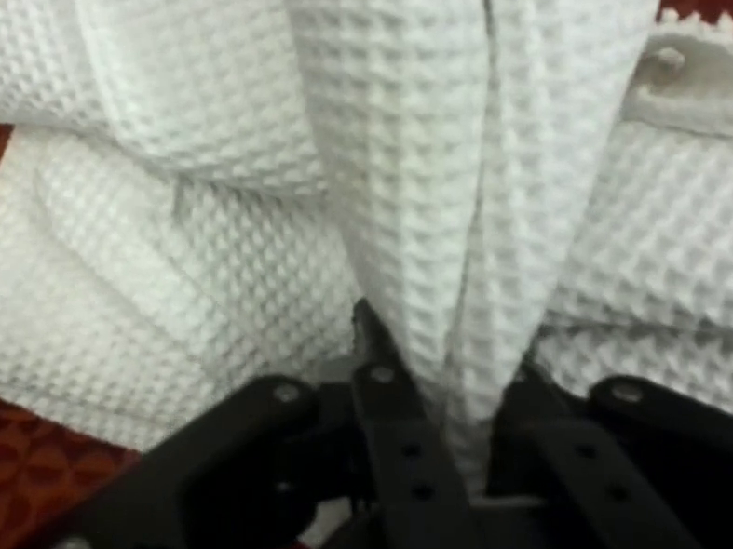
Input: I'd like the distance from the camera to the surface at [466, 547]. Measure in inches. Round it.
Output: 3
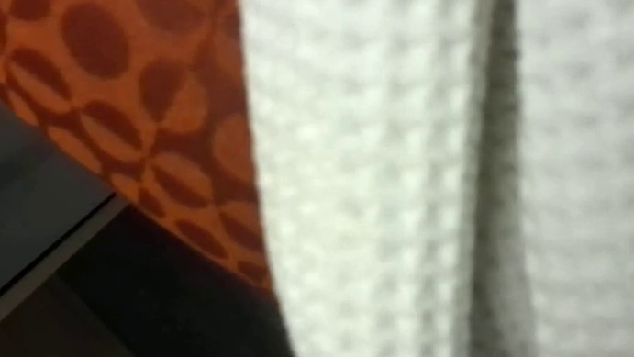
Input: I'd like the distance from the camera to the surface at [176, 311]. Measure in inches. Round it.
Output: 60
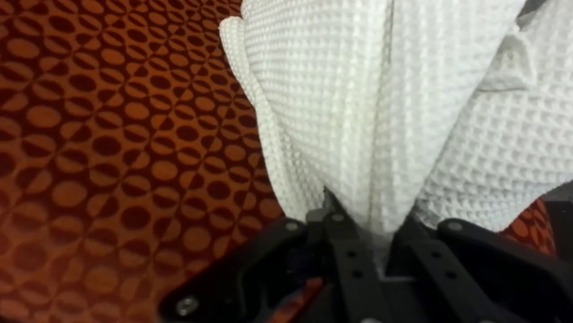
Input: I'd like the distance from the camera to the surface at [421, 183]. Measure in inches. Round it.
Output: 5
